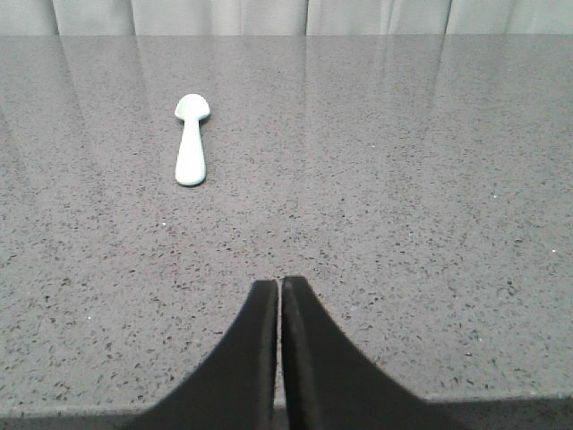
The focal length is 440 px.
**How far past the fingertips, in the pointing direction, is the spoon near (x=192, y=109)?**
31.5 cm

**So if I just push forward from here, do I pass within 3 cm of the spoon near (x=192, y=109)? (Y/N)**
N

